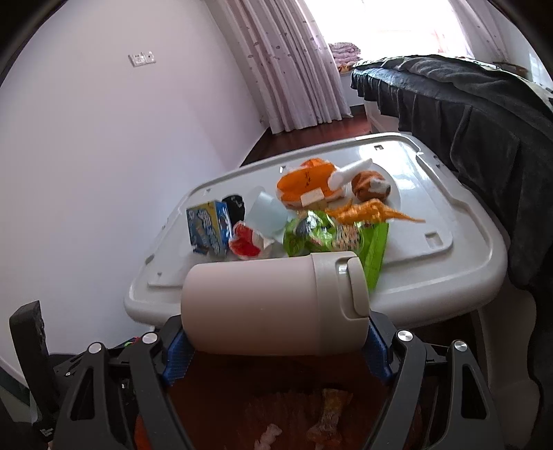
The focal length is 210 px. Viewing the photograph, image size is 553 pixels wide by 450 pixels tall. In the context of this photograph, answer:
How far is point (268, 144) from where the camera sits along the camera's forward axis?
6.062ft

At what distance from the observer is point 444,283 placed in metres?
0.163

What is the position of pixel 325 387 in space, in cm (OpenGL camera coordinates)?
(10.3, -33.2, -38.6)

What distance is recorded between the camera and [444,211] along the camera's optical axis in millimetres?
227

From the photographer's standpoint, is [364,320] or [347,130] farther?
[347,130]

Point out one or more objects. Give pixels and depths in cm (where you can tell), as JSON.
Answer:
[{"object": "red-and-white wrapper", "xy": [247, 242], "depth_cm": 28.1}, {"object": "beige flask", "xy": [273, 305], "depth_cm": 7.7}, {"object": "orange toy dinosaur", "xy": [373, 211], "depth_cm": 23.0}, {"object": "green snack bag", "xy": [325, 235], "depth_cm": 21.7}, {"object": "dark cover", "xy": [467, 111]}, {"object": "blue carton", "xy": [209, 228], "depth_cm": 30.2}]

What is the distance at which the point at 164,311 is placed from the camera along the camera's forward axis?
277 mm

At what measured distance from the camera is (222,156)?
3.997 ft

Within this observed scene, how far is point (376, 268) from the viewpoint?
194 mm

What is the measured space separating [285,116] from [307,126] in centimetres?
23.6

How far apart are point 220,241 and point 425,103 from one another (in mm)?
519

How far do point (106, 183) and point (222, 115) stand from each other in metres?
1.007

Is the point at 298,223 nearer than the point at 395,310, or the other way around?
the point at 395,310

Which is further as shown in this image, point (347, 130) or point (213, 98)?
point (347, 130)

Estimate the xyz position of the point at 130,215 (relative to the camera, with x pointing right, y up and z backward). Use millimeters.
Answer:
(-526, 84, -615)

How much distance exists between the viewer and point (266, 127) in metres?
1.979

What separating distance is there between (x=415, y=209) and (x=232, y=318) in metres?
0.282

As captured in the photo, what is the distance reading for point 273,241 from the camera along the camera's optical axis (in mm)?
283
